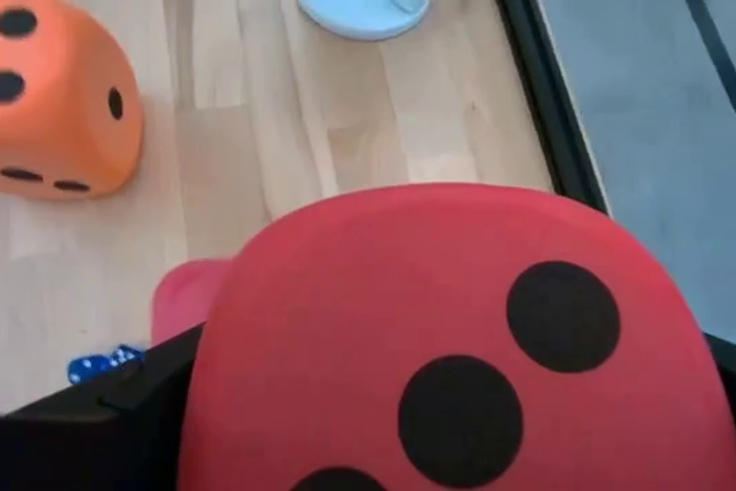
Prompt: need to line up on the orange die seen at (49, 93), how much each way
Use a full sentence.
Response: For the TCP to aim directly at the orange die seen at (49, 93), the required in-plane correction is 6.3 inches to the left and 2.0 inches up.

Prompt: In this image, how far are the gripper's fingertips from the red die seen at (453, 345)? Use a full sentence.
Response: Distance from the claw tips to the red die seen at (453, 345) is estimated at 1.8 inches.

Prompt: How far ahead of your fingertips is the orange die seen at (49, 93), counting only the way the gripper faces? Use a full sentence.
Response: In the gripper's forward direction, the gap from the tips to the orange die seen at (49, 93) measures 4.1 inches.

